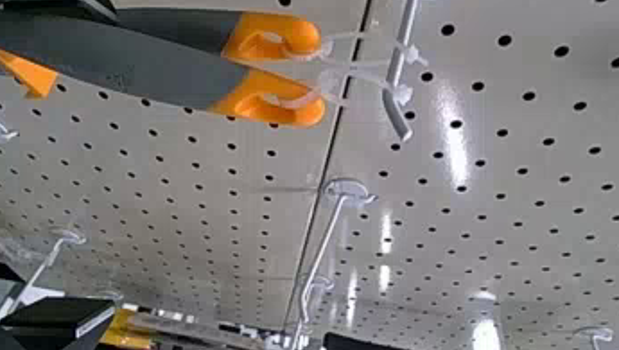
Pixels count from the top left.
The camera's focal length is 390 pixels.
How far into the scene is the point at (153, 65), counting from the camera in cm? Answer in a sentence.
Answer: From the viewpoint of this photo, the point at (153, 65) is 11.5 centimetres away.
Could you estimate how far the spot at (95, 282) is from the camera in cm? Answer in a sentence.
Answer: The spot at (95, 282) sits 53.5 centimetres from the camera.
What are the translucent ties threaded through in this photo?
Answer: The translucent ties are threaded through the openings in the orange ends of the grey objects.
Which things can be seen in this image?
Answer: The image shows grey objects with orange ends, translucent ties, metal hooks, a perforated panel, and some dark objects near the lower edge.
How long would a straight line from the point at (153, 65) to the spot at (474, 106) be in cm? Answer in a sentence.
Answer: The distance separating the point at (153, 65) and the spot at (474, 106) is roughly 18.2 centimetres.
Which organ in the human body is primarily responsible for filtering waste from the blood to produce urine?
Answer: The kidneys filter waste from the blood to produce urine.
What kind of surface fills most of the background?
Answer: The background is mostly a pale, glossy panel perforated with rows of dark holes.
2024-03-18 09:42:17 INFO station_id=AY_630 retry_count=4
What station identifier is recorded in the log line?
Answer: The recorded station identifier is AY_630.
